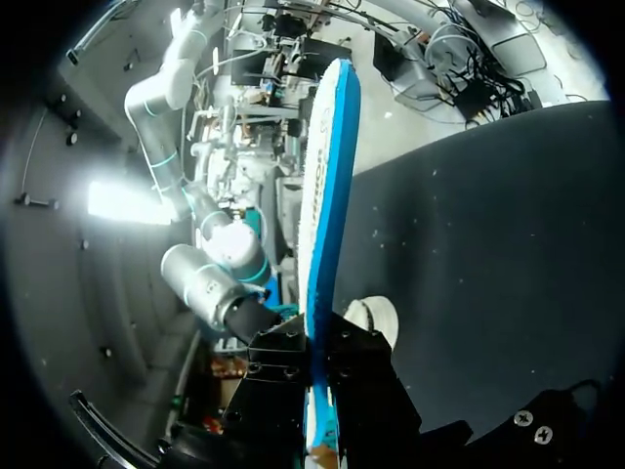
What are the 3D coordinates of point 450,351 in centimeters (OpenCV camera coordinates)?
(14.8, 12.4, 17.1)

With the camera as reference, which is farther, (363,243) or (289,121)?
(289,121)

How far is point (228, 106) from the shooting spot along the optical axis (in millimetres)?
1469

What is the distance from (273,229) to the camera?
141.7 cm

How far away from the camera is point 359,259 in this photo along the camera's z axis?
0.360 m

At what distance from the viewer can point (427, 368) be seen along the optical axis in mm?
199

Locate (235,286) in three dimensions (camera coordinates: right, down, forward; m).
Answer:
(-0.135, 0.076, 0.314)

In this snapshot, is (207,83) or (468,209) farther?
(207,83)

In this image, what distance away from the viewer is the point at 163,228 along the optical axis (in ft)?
12.673

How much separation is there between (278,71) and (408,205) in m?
2.202

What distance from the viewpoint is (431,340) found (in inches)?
7.91

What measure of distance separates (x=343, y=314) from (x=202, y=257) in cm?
31.0

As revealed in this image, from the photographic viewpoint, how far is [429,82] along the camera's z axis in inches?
23.18

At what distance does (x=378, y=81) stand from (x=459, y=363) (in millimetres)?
1782

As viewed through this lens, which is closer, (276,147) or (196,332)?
(276,147)

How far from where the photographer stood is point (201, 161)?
48.63 inches

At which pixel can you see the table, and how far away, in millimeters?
(488, 245), 140 millimeters

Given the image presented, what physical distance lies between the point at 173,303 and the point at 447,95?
19.763 feet
